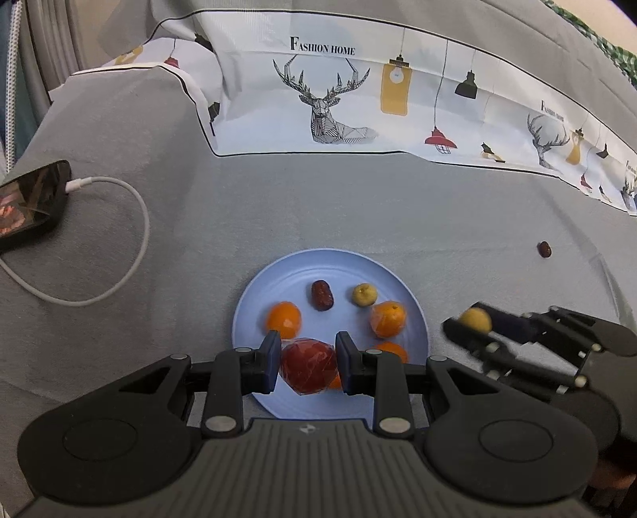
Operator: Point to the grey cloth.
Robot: (397, 207)
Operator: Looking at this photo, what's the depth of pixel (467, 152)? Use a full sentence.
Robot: Pixel (467, 152) is at a depth of 54.7 cm.
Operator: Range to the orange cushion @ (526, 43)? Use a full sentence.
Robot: I don't see any orange cushion in this image.
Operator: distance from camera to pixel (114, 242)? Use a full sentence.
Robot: Relative to the camera, pixel (114, 242) sits at a depth of 19.7 cm.
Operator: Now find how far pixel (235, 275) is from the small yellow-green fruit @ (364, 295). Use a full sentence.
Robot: Pixel (235, 275) lies at a distance from the small yellow-green fruit @ (364, 295) of about 14.3 cm.
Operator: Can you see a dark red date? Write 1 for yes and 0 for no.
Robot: 1
